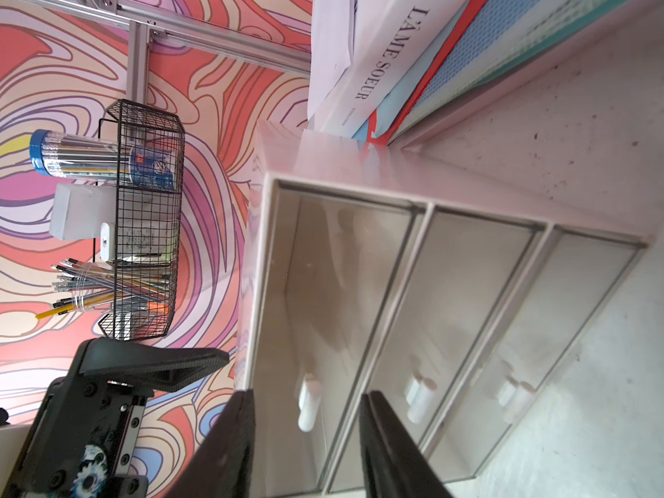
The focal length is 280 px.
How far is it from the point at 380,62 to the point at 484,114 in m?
0.085

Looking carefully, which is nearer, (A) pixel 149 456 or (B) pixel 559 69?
(B) pixel 559 69

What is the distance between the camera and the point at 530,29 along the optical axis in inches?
5.01

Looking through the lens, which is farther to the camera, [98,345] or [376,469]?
[98,345]

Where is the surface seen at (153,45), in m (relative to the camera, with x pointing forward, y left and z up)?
(0.533, 0.358, 0.381)

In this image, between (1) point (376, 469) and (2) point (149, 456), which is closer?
(1) point (376, 469)

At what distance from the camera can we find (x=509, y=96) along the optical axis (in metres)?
0.178

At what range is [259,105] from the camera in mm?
613

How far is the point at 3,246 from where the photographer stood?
487 millimetres

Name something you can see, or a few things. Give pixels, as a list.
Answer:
- top knob (308, 409)
- drawer (401, 173)

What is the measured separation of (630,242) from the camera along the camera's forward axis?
117 millimetres

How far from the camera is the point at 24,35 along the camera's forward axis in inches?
18.40

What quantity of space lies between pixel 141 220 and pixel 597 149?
0.531 m

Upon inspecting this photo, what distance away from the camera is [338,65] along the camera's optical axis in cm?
26.1

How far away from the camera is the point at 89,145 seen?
1.374 feet

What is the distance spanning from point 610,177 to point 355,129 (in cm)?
24.1

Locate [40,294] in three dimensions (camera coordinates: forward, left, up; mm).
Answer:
(514, 582, -84)

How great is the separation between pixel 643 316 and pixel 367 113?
9.70 inches
